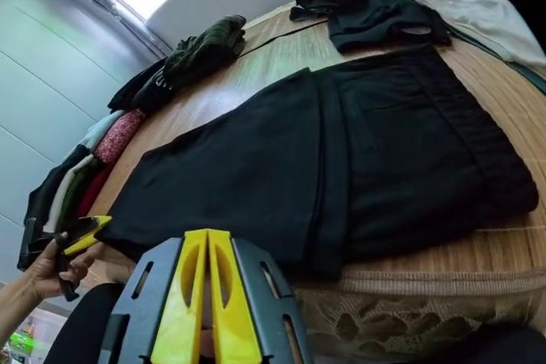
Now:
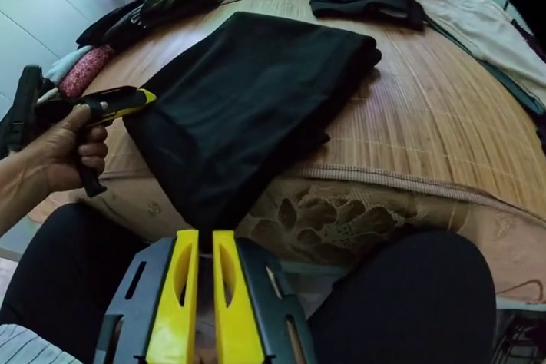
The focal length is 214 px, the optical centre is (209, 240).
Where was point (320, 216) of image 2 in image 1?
[387, 331]
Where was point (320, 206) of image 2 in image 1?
[388, 322]
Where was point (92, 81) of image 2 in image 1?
[127, 146]
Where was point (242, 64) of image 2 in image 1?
[277, 130]
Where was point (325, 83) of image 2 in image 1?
[382, 148]
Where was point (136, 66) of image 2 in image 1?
[167, 130]
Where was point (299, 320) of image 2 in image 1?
on the gripper
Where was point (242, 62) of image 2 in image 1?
[276, 127]
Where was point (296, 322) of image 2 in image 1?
on the gripper
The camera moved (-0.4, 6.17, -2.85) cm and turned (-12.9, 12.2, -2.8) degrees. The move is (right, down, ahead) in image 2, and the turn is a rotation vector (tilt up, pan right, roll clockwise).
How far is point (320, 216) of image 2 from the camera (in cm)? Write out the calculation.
In image 1: (387, 331)
Lens distortion: too large to triangulate
Depth ≈ 17.8 cm
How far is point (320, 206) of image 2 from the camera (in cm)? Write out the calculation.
In image 1: (388, 322)
Lens distortion: too large to triangulate
Depth ≈ 17.0 cm
